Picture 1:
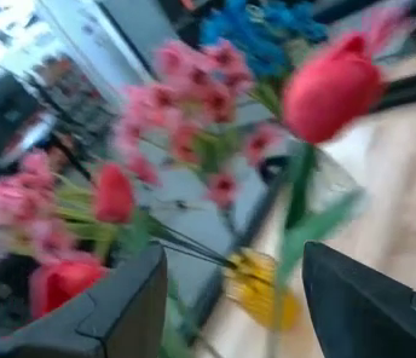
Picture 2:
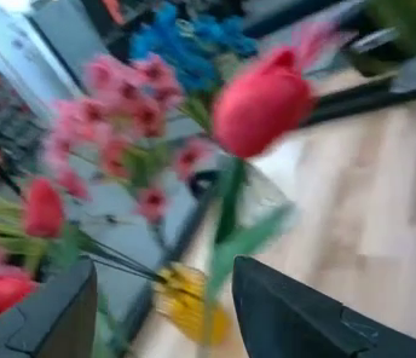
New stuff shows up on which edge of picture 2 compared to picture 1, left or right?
right
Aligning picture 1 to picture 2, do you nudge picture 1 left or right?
left
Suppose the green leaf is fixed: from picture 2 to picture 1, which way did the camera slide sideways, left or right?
left
